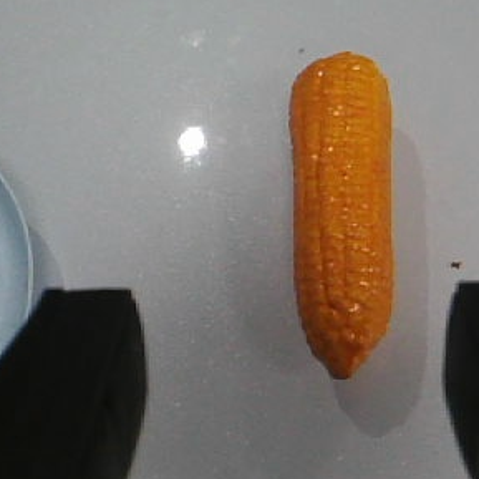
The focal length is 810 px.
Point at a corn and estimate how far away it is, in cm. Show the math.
Location: (340, 101)
Opposite edges: (339, 53), (343, 378)
Span in the image = √((343 - 339)² + (378 - 53)²) = 325 px
Real span ≈ 13.4 cm
Distance from the camera = focal length × real span / span in the image = 810 × 13.4 / 325 = 33.4 cm
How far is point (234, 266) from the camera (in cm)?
35.9
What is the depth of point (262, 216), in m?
0.369
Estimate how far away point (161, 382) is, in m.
0.339
